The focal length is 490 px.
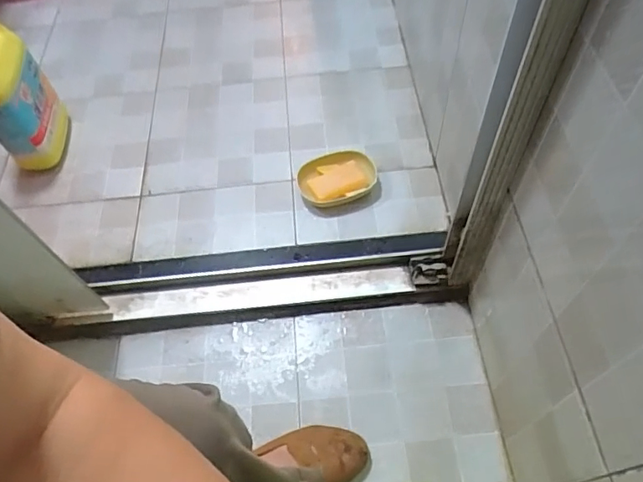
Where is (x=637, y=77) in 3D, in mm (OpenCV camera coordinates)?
(224, -116, 348)

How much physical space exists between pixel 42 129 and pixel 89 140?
92 millimetres

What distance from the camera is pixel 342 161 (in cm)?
93.4

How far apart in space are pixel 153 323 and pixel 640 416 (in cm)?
69.9

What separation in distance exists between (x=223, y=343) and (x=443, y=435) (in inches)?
14.82

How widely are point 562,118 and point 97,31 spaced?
1.189m

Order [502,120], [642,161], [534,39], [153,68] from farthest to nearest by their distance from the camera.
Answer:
[153,68] > [502,120] > [534,39] > [642,161]

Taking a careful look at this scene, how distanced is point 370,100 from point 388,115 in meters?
0.051

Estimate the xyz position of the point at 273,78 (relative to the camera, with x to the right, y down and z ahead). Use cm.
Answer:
(-10.9, -37.0, 111.8)

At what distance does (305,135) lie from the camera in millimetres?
1033

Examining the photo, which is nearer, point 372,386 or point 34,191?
point 372,386

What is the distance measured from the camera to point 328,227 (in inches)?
35.87

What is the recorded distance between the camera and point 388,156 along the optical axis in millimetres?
981

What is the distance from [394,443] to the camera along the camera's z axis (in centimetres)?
72.9

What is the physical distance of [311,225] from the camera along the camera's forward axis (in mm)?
913

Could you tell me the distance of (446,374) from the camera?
76.9 cm

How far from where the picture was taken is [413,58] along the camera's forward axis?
1033mm

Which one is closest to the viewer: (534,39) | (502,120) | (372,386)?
(534,39)

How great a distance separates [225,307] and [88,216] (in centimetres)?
34.7

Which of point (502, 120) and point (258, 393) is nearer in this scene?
point (502, 120)

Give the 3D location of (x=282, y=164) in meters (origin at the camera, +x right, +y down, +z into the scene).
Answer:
(-0.078, -0.153, 0.983)

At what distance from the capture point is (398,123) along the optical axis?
0.979 meters

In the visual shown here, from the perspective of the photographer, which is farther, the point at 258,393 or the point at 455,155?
the point at 455,155
